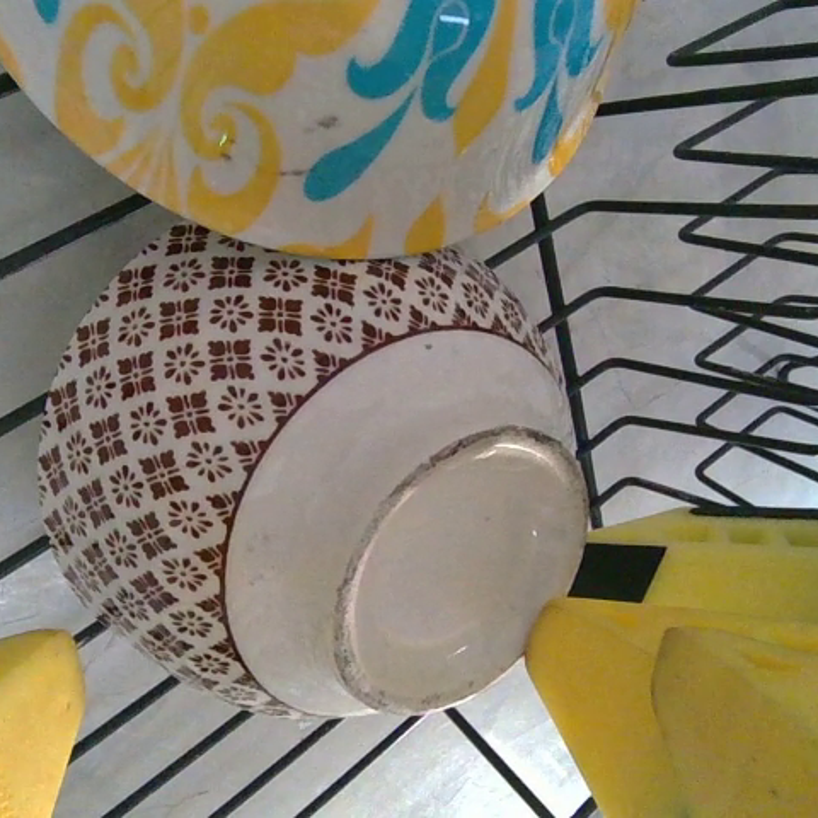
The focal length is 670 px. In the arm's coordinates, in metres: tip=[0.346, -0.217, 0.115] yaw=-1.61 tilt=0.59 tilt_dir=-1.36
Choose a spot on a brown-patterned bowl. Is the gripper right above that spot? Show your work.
Brown-patterned bowl: pixel (253, 443)
Where the gripper would land: (342, 639)
Error right in the image: about -0.008 m
Error up in the image: about 0.029 m
Image right, in the arm's axes = (cos(yaw), sin(yaw)) = (cos(-1.61), sin(-1.61)) = (-0.039, -0.999)
Image up, in the arm's axes = (-sin(yaw), cos(yaw)) = (0.999, -0.039)
Move = error right * image right + error up * image up = -0.008 * (-0.039, -0.999) + 0.029 * (0.999, -0.039) = (0.029, 0.007) m
Target = tip + move = (0.346, -0.217) + (0.029, 0.007) = (0.375, -0.210) m
Distance to move = sqrt(0.029^2 + 0.007^2) = 0.030 m
Lined up (within 0.02 m)? 0.030 >= 0.02, so no
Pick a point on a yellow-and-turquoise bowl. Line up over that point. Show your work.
Yellow-and-turquoise bowl: pixel (321, 103)
Where the gripper would land: (342, 639)
Error right in the image: about 0.003 m
Error up in the image: about 0.072 m
Image right, in the arm's axes = (cos(yaw), sin(yaw)) = (cos(-1.61), sin(-1.61)) = (-0.039, -0.999)
Image up, in the arm's axes = (-sin(yaw), cos(yaw)) = (0.999, -0.039)
Move = error right * image right + error up * image up = 0.003 * (-0.039, -0.999) + 0.072 * (0.999, -0.039) = (0.072, -0.006) m
Target = tip + move = (0.346, -0.217) + (0.072, -0.006) = (0.418, -0.223) m
Distance to move = sqrt(0.072^2 + (-0.006)^2) = 0.072 m
Lined up before the move (within 0.02 m)? 0.072 >= 0.02, so no
